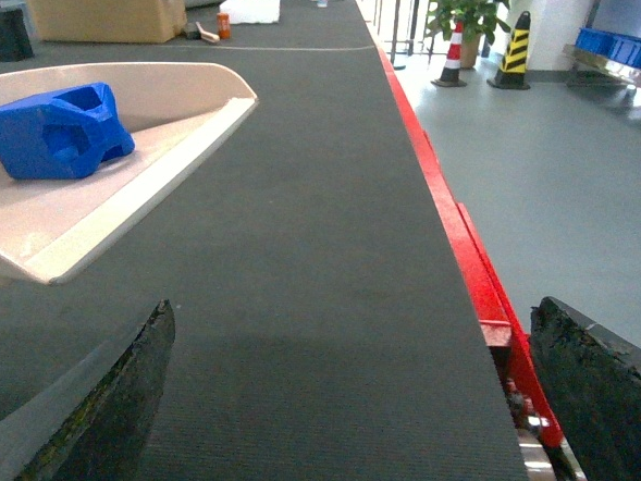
Input: Is the scoop left or right of the gripper, and by how much in cm?
Output: 16.1 cm left
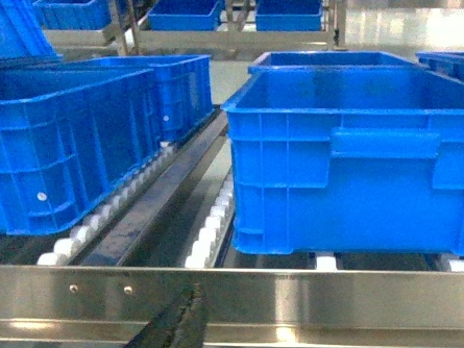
Input: Is the large blue ribbed plastic crate left or right of the gripper, and by how much in cm?
Output: 7.9 cm right
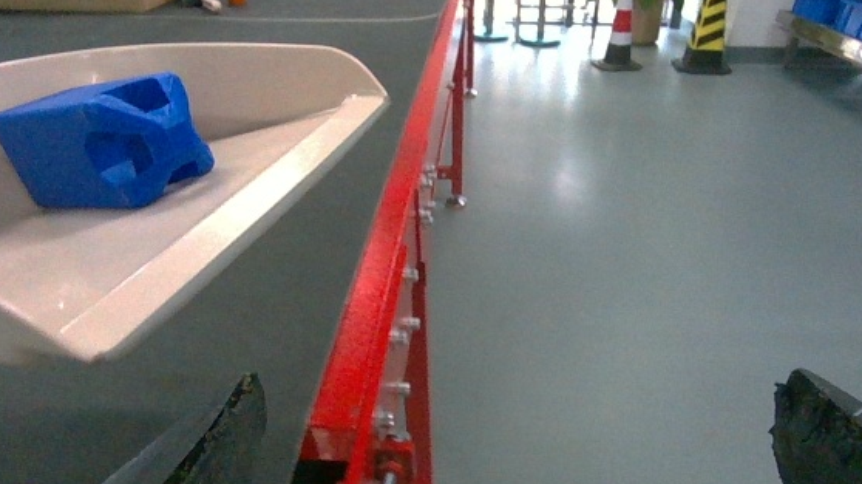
Input: Is the tray near (235,217) left or right of the gripper, and by how much in cm?
Output: 8.5 cm left
